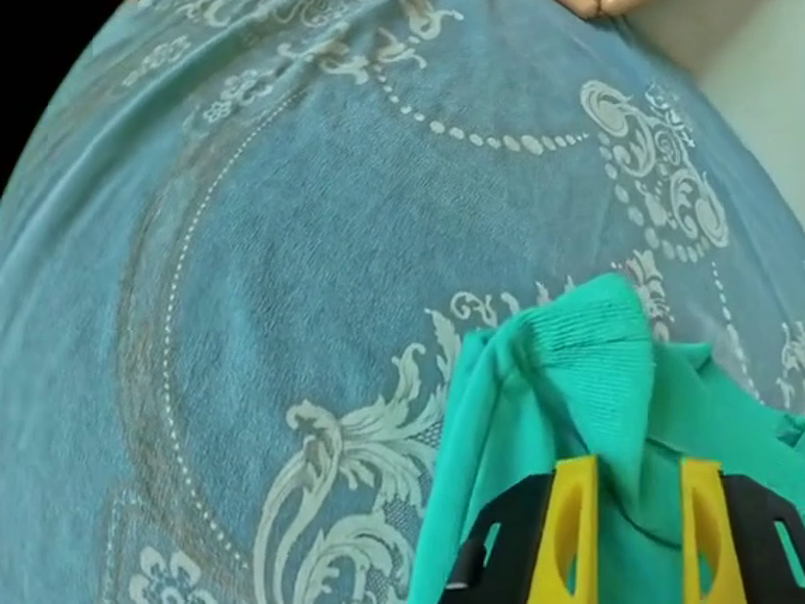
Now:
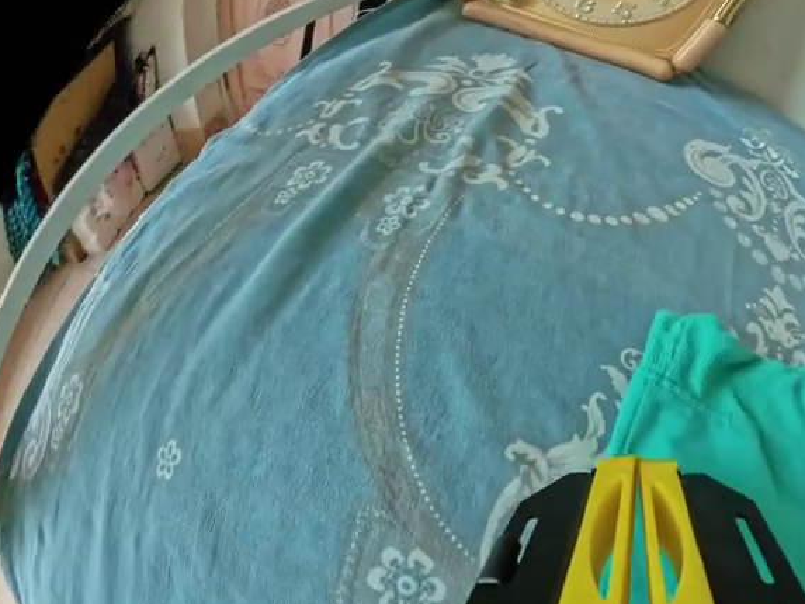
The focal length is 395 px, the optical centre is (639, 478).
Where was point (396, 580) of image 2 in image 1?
[160, 594]
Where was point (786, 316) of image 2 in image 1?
[652, 284]
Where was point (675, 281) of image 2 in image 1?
[534, 221]
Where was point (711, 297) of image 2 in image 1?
[573, 246]
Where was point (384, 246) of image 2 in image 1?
[202, 136]
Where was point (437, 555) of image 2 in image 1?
[203, 559]
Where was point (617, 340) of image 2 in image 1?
[451, 280]
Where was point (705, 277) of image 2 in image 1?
[571, 224]
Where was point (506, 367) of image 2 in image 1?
[303, 300]
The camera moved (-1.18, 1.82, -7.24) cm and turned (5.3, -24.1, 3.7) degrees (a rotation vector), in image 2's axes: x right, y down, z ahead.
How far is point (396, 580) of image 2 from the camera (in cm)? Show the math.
In image 1: (160, 594)
Lens distortion: too large to triangulate
Depth ≈ 30.0 cm
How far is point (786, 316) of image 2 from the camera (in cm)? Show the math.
In image 1: (652, 284)
Lens distortion: too large to triangulate
Depth ≈ 58.3 cm
